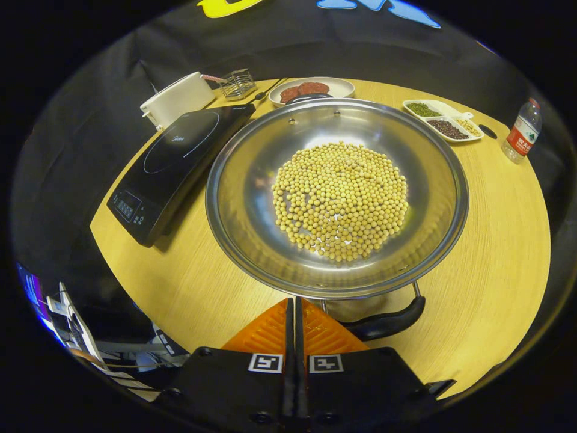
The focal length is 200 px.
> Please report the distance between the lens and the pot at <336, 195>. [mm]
221
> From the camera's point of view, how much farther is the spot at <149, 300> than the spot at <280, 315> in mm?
121
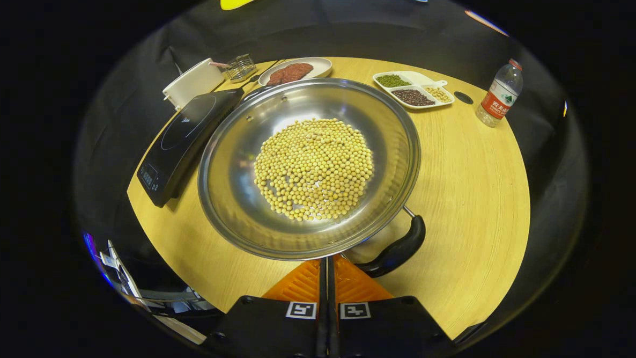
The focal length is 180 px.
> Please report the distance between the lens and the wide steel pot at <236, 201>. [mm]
191
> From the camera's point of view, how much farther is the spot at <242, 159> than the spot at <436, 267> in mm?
85
